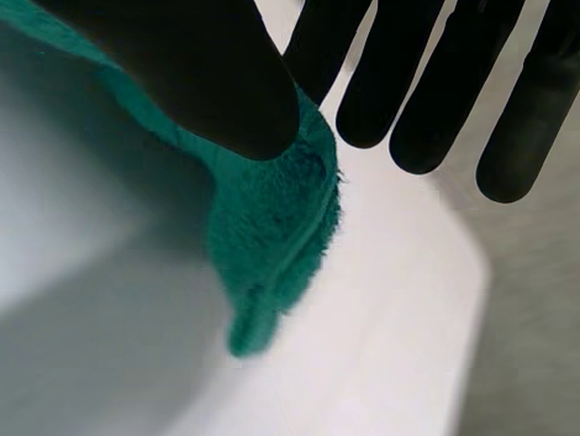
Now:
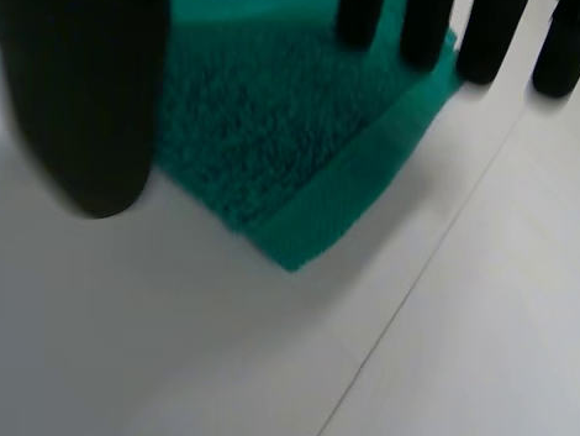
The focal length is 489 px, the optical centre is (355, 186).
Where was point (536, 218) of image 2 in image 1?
[377, 396]
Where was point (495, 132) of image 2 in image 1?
[356, 334]
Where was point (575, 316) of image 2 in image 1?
out of view
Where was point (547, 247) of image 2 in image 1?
[382, 417]
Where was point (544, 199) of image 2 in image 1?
[386, 379]
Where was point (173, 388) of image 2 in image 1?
out of view
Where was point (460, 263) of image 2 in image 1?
out of view
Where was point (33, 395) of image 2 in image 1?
out of view
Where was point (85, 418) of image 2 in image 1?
out of view
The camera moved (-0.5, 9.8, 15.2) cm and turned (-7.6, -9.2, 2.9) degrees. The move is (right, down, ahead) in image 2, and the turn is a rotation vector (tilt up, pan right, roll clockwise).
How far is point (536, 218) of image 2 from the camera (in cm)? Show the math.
In image 1: (377, 396)
Lens distortion: small
With the camera's turn undone = (377, 396) rotated by (7.6, 9.2, -2.9) degrees = (463, 323)
Shift in y = 323 - 218 = 105 px
Pixels from centre = 323 - 186 = 137 px
Depth = (focal length * move down - pixels from centre * move ahead) / shift = (489 * 9.8 - 137 * 15.2) / 105 = (4792.2 - 2082.4) / 105 = 2709.8 / 105 = 25.8 cm
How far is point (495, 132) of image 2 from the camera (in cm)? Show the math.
In image 1: (356, 334)
Lens distortion: small
With the camera's turn undone = (356, 334) rotated by (7.6, 9.2, -2.9) degrees = (440, 265)
Shift in y = 265 - 132 = 133 px
Pixels from centre = 265 - 186 = 79 px
Depth = (focal length * move down - pixels from centre * move ahead) / shift = (489 * 9.8 - 79 * 15.2) / 133 = (4792.2 - 1200.8) / 133 = 3591.4 / 133 = 27.0 cm
